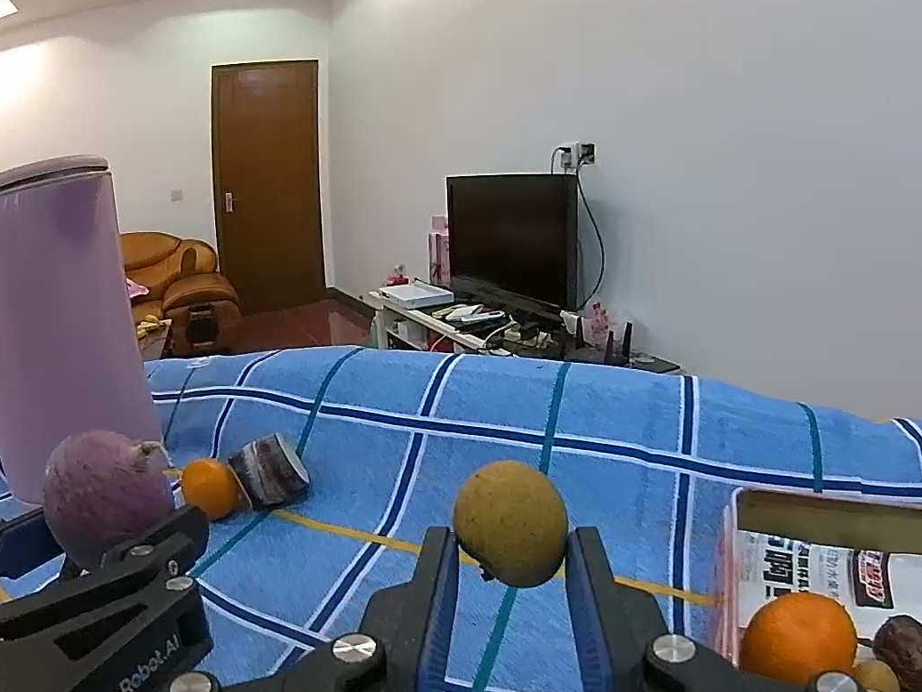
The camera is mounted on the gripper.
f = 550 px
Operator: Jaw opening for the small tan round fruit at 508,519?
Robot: 28 mm
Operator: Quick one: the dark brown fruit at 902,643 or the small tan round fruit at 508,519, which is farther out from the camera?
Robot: the dark brown fruit
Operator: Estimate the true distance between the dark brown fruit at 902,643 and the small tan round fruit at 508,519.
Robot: 174 mm
